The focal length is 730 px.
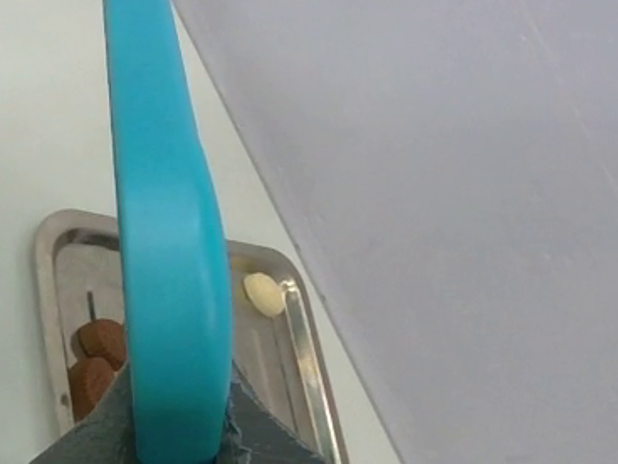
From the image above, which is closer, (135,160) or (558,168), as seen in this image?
(135,160)

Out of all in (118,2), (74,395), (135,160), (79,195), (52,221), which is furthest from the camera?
(79,195)

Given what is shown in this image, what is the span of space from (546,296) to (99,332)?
1.136 feet

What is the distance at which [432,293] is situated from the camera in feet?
2.043

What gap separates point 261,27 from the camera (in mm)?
638

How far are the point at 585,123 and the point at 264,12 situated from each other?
0.269 meters

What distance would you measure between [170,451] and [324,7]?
566 millimetres

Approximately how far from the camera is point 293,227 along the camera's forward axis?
666 mm

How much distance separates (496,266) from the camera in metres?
0.596

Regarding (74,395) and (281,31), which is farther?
(281,31)

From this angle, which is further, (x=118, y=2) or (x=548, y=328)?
(x=548, y=328)

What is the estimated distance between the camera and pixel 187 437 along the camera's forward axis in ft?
0.275

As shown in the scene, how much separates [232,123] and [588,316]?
32.1 cm

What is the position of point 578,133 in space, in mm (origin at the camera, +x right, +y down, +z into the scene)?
(185, -68, 552)

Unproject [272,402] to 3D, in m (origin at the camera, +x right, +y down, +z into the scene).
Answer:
(-0.028, 0.126, 0.532)

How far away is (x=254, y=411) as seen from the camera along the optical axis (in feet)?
0.347

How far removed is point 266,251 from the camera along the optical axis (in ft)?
1.912

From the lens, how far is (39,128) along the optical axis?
0.455 m

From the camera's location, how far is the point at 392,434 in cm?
66.0

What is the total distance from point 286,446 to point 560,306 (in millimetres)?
524

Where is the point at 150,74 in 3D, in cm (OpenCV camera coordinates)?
(-2.2, -2.1, 9.8)

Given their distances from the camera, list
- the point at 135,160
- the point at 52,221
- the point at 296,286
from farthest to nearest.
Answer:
1. the point at 296,286
2. the point at 52,221
3. the point at 135,160

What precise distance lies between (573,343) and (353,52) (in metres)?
0.283
